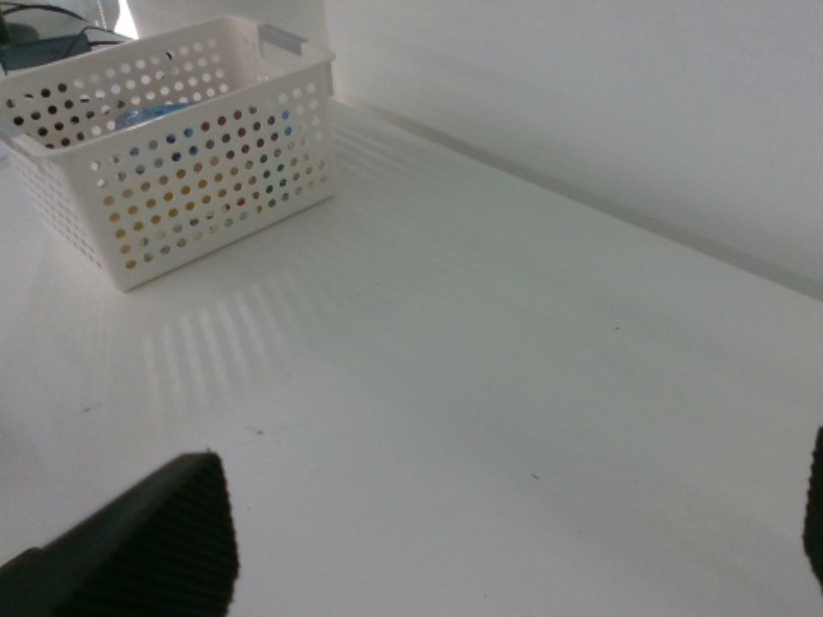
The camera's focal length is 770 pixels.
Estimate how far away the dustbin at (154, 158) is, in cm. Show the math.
True size ≈ 25.9 cm
Edges: (31, 192), (329, 111)
Size in the image = √((329 − 31)² + (192 − 111)²) = 309 px
Depth = focal length × true size ÷ size in the image = 770 × 25.9 ÷ 309 = 64.5 cm
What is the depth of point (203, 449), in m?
0.524
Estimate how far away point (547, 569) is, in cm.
44.7
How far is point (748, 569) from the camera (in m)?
0.444
